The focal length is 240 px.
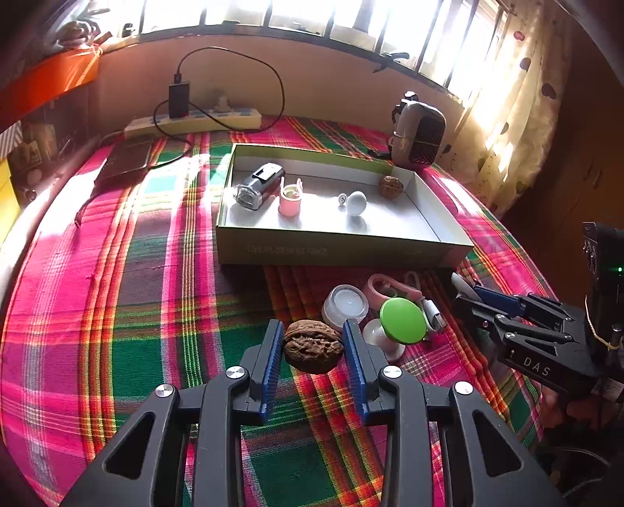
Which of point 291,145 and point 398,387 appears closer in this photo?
point 398,387

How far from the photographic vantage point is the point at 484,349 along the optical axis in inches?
6.61

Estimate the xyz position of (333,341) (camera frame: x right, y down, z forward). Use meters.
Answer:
(0.010, 0.036, 0.109)

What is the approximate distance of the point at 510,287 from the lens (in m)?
0.244

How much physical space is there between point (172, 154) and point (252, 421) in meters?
0.340

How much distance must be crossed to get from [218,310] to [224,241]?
0.045m

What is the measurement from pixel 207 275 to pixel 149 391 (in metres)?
0.090

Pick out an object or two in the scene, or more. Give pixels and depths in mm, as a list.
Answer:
- power strip [195, 121]: 324 mm
- white ball [356, 203]: 232 mm
- shallow open cardboard box [343, 252]: 180 mm
- plaid cloth [117, 296]: 129 mm
- walnut [313, 346]: 105 mm
- silver-and-black bike light [259, 185]: 210 mm

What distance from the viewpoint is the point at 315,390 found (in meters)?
0.126

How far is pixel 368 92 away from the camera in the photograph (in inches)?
19.27

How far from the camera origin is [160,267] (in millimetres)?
155

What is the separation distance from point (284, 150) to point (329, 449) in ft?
0.912

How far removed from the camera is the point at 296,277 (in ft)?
0.581

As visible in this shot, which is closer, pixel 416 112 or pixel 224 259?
pixel 224 259

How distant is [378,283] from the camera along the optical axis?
0.173m

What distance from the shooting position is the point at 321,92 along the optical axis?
46.7 centimetres

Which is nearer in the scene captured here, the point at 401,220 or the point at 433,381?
the point at 433,381

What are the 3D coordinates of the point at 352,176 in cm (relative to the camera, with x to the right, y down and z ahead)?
(5.2, -11.4, 29.1)
